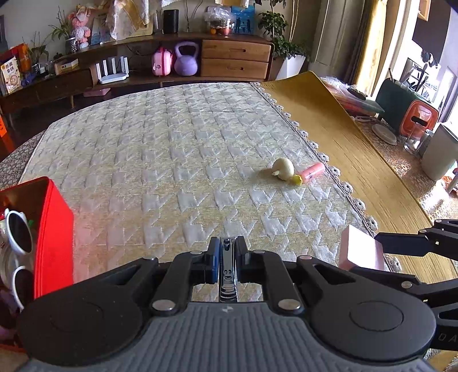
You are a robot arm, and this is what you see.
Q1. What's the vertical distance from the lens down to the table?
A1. It's 196 mm up.

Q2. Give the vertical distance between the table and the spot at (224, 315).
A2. Its height is 130 mm.

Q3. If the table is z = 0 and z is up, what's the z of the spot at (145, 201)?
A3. Its height is 0 mm.

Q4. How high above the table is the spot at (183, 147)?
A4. Its height is 0 mm.

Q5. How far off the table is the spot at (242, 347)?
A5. It's 137 mm up.

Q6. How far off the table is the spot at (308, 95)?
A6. Its height is 16 mm.

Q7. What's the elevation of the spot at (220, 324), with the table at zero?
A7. Its height is 132 mm.

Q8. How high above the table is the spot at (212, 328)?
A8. It's 132 mm up.

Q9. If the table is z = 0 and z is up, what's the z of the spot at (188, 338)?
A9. It's 134 mm up.

